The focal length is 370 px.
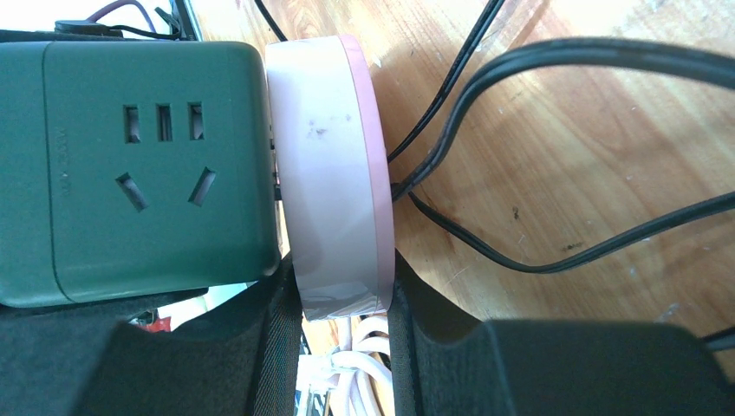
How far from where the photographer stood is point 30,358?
32mm

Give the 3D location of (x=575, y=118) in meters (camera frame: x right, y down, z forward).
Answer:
(0.053, -0.022, 0.092)

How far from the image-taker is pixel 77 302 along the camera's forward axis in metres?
0.084

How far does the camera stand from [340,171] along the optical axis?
0.092m

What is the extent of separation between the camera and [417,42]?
0.441 feet

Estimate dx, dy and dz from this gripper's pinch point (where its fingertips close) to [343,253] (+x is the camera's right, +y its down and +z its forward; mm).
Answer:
(1, -7, -52)

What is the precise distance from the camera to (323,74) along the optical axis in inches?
3.79

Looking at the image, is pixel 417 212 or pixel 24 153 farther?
pixel 417 212

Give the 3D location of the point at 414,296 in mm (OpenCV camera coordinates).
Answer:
(13, 23, 93)

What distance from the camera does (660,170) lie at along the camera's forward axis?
8.0cm

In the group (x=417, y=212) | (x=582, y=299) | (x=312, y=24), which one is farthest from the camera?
(x=312, y=24)

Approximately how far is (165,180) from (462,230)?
88 mm

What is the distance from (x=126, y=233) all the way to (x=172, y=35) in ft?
1.565

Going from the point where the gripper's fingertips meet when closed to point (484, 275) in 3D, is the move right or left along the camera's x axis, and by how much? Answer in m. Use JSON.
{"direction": "right", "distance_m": 0.047}

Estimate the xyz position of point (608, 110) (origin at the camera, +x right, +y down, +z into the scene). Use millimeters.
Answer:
(57, -22, 86)

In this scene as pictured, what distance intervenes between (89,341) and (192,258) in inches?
1.83

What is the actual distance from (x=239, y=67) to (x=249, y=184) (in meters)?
0.027

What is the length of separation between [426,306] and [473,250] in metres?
0.050

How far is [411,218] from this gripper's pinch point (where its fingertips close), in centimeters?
3.0

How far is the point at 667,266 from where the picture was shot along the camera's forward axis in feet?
0.268

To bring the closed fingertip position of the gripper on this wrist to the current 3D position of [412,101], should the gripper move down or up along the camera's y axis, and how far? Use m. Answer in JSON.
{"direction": "up", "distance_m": 0.059}

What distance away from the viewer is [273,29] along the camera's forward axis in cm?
23.4

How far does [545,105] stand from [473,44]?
3.0cm

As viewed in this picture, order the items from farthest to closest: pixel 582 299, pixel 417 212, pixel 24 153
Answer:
pixel 417 212
pixel 582 299
pixel 24 153

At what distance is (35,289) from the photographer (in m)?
0.074

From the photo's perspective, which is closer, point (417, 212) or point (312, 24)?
point (417, 212)

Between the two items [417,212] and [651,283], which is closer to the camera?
[651,283]
